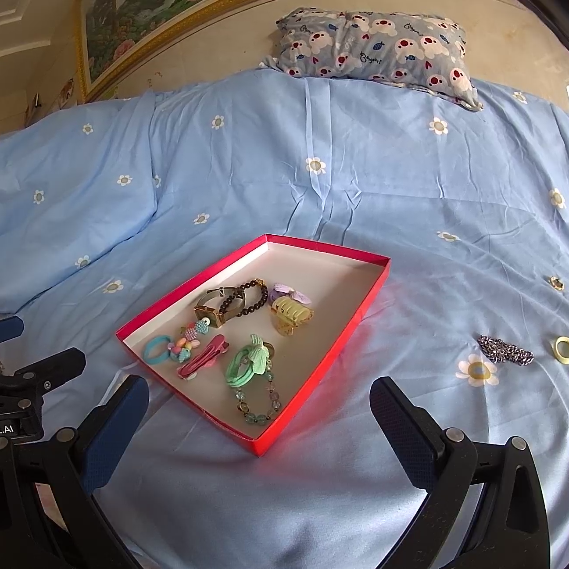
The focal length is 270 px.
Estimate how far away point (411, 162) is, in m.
0.463
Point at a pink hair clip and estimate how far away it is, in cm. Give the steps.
Location: (204, 356)
Endpoints: (181, 378), (225, 339)
Size in pixels = sqrt((225 - 181)**2 + (378 - 339)**2) = 59 px
Actual size ~ 5.6 cm
Distance from the camera = focal length * actual size / size in pixels = 270 * 5.6 / 59 = 25.6 cm
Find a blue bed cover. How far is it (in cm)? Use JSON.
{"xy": [406, 183], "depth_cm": 47.3}
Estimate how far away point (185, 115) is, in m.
0.690
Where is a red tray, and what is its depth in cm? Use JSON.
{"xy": [322, 363], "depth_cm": 20.5}
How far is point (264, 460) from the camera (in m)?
0.161
